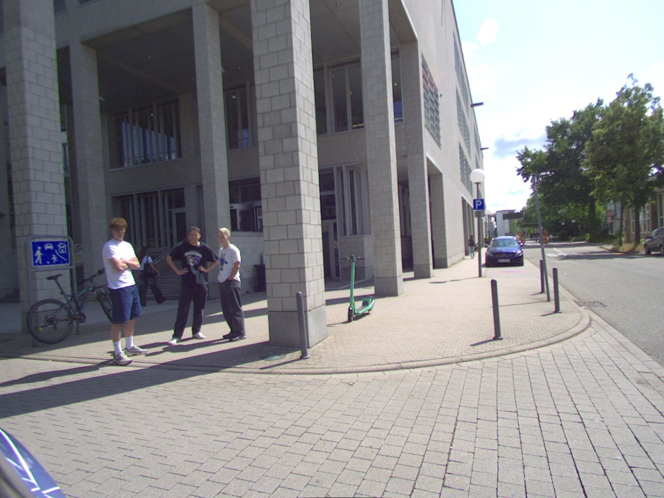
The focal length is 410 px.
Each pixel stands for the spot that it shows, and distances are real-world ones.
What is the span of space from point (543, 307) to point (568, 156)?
55.9 metres

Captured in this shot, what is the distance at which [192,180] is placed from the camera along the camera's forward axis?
19849 millimetres

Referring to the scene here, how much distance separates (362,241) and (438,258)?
609cm

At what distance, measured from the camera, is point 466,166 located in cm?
3907

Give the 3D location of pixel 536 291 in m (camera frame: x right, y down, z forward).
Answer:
(5.26, 1.07, 10.47)

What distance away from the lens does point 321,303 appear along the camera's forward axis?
6.16 metres

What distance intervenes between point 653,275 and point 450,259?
10501 mm

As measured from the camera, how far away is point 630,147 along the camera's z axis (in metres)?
25.9

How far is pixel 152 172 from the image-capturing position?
20744 millimetres

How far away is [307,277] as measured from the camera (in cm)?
581

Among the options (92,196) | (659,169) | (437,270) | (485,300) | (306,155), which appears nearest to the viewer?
(306,155)

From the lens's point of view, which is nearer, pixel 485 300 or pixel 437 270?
pixel 485 300

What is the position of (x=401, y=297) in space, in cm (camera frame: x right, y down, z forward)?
(177, 119, 1039)

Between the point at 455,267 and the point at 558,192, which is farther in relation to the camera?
the point at 558,192

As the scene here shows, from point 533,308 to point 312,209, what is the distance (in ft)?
16.5

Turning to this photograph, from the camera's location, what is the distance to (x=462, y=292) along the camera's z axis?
1095 cm

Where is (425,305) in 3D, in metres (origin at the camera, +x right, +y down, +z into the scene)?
(2.02, 1.18, 8.90)

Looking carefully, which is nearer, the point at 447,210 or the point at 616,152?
the point at 447,210

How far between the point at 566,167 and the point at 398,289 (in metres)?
61.7

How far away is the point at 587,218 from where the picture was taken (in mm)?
70402

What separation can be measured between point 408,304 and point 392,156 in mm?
4063

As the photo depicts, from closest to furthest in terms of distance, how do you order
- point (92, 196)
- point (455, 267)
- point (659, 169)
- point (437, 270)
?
1. point (92, 196)
2. point (437, 270)
3. point (455, 267)
4. point (659, 169)

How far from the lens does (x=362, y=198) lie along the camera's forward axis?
1736cm
